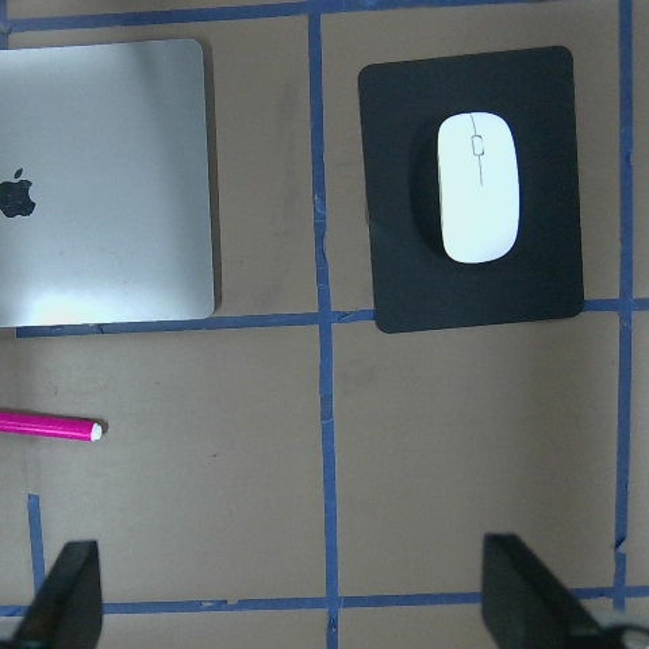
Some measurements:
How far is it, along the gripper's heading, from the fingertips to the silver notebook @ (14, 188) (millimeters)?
336
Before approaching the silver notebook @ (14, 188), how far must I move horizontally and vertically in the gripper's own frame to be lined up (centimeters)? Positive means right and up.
-18.9, 13.0
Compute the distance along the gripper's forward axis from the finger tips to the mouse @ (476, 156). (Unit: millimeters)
319
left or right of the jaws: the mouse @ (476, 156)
right
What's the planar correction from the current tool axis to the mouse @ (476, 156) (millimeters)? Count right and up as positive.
158, 151
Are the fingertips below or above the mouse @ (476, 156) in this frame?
below
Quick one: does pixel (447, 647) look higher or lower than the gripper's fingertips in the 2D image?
lower
